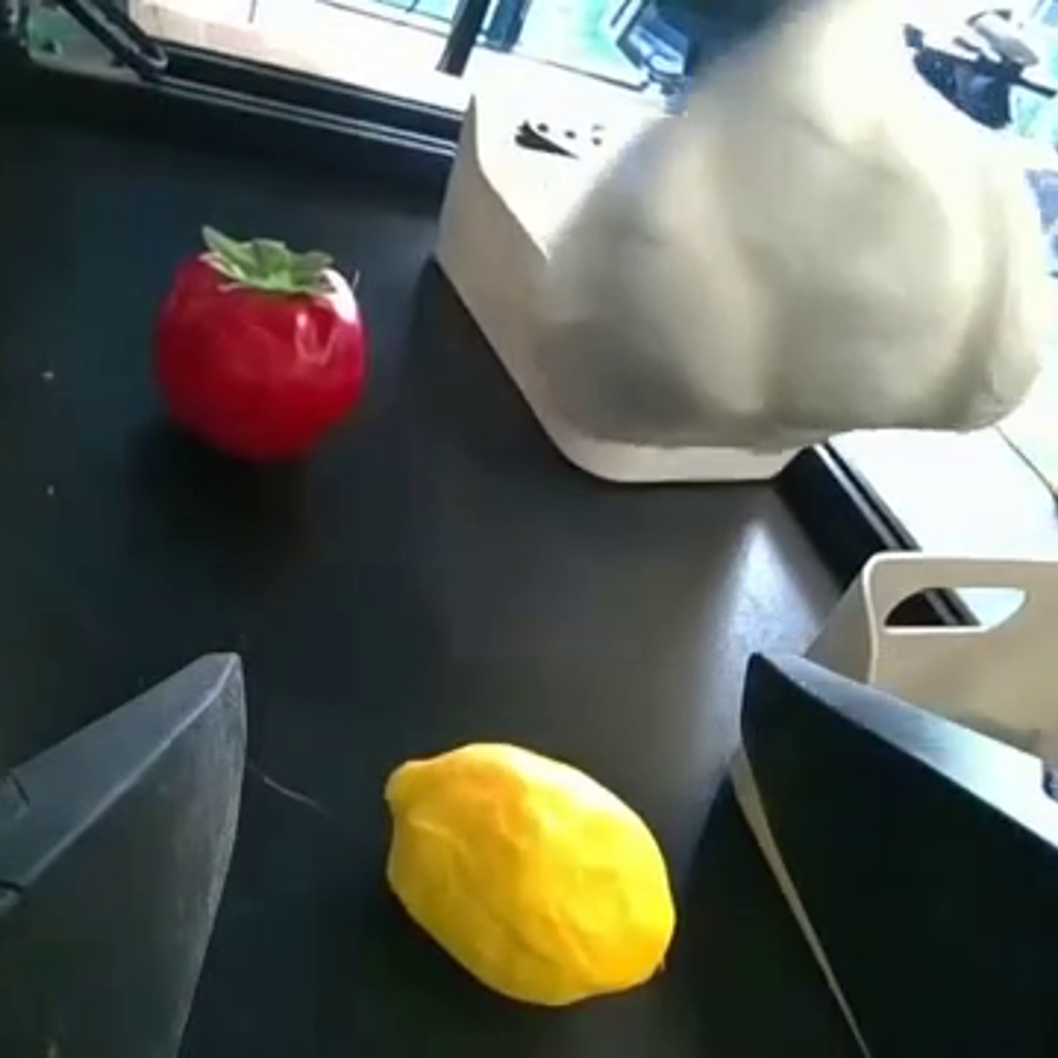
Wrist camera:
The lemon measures 7 centimetres across.
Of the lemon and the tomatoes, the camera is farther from the tomatoes.
